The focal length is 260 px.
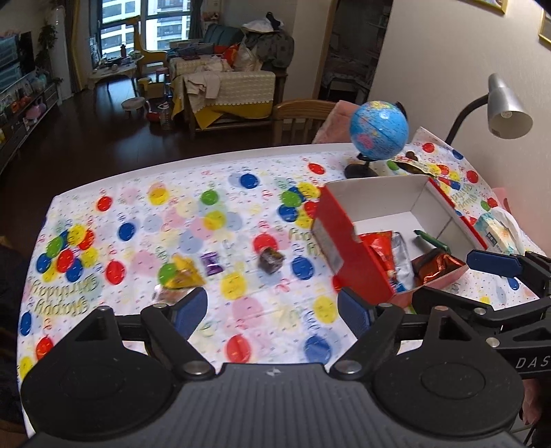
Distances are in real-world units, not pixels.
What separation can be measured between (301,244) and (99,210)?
1.383ft

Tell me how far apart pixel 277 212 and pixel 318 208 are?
0.322 ft

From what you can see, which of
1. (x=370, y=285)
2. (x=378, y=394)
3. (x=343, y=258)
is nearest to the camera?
(x=378, y=394)

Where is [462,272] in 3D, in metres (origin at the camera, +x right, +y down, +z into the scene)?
(0.352, 0.080, 0.380)

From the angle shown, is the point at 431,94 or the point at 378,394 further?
the point at 431,94

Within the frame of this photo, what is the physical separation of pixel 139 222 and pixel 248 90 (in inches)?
68.80

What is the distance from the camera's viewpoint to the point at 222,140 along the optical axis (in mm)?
2086

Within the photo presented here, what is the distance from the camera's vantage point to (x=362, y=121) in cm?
49.5

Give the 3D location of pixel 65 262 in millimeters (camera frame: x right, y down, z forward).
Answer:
(-384, 61, 361)

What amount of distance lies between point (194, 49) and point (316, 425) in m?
3.063

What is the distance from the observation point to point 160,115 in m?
2.088

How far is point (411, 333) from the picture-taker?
0.281 ft

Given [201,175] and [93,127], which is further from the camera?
[93,127]

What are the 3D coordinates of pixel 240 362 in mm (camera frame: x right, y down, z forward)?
(-43, 176, 310)

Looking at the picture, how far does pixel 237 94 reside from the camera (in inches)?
71.45

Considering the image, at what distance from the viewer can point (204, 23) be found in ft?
10.806

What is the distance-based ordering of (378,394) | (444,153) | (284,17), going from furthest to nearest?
1. (284,17)
2. (444,153)
3. (378,394)

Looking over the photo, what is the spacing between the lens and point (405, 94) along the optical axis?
982mm

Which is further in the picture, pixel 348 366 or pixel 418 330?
pixel 418 330

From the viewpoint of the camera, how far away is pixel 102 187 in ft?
1.639

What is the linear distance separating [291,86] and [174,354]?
93.15 inches

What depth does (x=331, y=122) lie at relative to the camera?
960mm

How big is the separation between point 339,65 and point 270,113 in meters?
2.037
